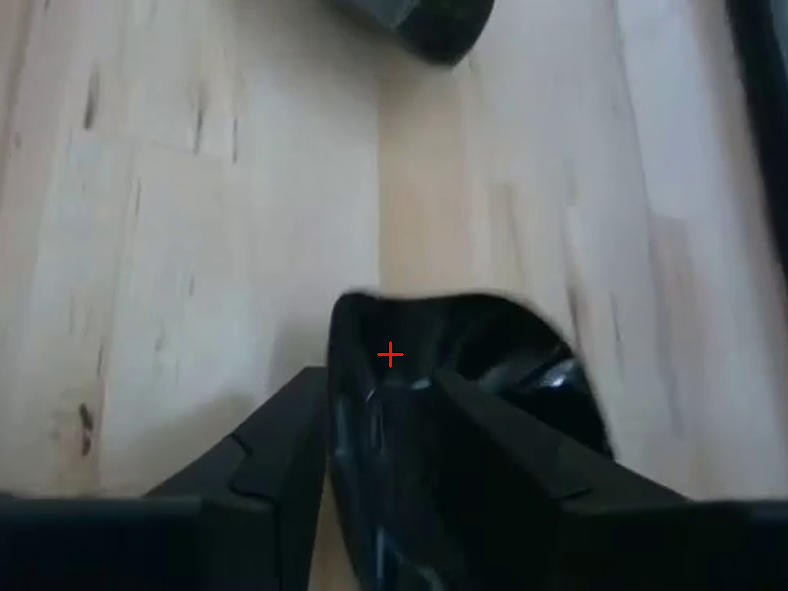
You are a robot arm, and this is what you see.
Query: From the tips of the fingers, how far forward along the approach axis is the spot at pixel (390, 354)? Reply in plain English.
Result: The remaining forward travel before the fingers are even with the spot at pixel (390, 354) is 20 mm.
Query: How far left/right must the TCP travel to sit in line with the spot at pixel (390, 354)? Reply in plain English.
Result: Centering the tool tip on the spot at pixel (390, 354) calls for a sideways translation of 5 mm to the right.
